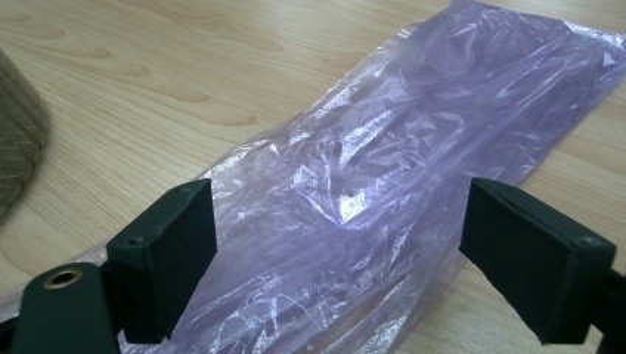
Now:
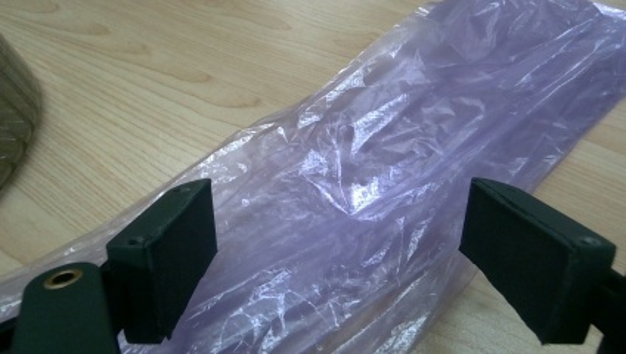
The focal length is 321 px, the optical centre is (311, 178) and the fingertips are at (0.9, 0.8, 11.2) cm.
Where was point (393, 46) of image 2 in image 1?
[377, 67]
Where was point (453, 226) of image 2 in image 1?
[434, 232]
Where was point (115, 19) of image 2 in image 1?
[117, 44]
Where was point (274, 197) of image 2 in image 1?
[268, 210]
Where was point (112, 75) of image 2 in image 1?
[115, 97]
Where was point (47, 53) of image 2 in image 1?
[53, 77]
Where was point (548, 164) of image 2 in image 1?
[522, 173]
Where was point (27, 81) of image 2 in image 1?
[35, 104]
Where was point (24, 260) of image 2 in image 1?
[33, 273]
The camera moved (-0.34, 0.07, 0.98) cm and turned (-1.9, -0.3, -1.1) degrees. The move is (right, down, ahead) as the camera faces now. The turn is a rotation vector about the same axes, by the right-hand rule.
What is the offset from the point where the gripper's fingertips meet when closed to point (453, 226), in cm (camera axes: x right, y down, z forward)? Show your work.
Match in image 1: (434, 232)
Lens distortion: small
With the camera's turn undone = (434, 232) rotated by (1.9, 0.3, 1.1) degrees = (434, 224)
Shift in x = 434 - 453 = -19 px
Pixels from centre = 434 - 311 = 123 px
Depth = (focal length · move right - pixels from centre · move ahead) / shift = (321 · (-0.34) - 123 · 0.98) / (-19) = (-109.14 - 120.54) / (-19) = -229.68 / (-19) = 12.1 cm
Right of the camera = (x - centre x) · depth / focal length = (453 - 311) · 12.1 / 321 = 5.4 cm
Down from the camera = (y - centre y) · depth / focal length = (226 - 178) · 12.1 / 321 = 1.8 cm
From the fingertips = (right, down, depth) - fingertips = (5.4, 1.8, 12.1) - (0.9, 0.8, 11.2) = (4.5, 1.0, 0.9) cm
Between the fingers? maybe
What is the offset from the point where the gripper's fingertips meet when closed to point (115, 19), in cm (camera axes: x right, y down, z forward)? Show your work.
Match in image 1: (117, 44)
Lens distortion: small
With the camera's turn undone = (117, 44) rotated by (1.9, 0.3, 1.1) degrees = (119, 28)
Shift in y = 28 - 19 = 9 px, too small to triangulate
Depth by eye ≈ 20.1 cm
Right of the camera = (x - centre x) · depth / focal length = (115 - 311) · 20.1 / 321 = -12.3 cm
Down from the camera = (y - centre y) · depth / focal length = (19 - 178) · 20.1 / 321 = -10.0 cm
From the fingertips = (right, down, depth) - fingertips = (-12.3, -10.0, 20.1) - (0.9, 0.8, 11.2) = (-13.2, -10.8, 8.9) cm
Between the fingers? no
